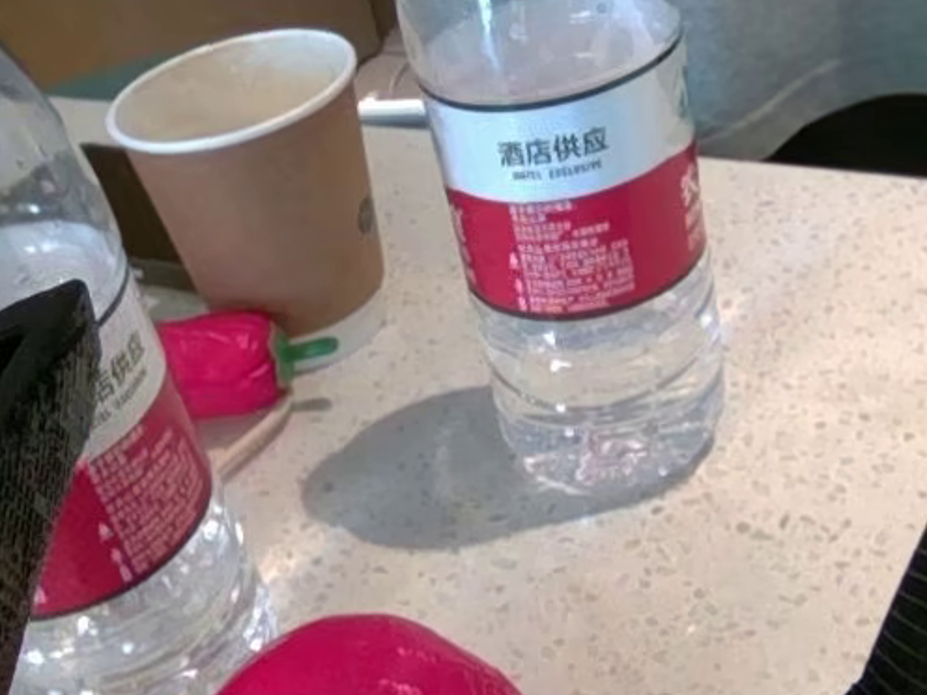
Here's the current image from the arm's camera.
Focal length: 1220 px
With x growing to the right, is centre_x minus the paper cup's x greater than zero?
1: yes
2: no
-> 1
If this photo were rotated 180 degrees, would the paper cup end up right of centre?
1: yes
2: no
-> 1
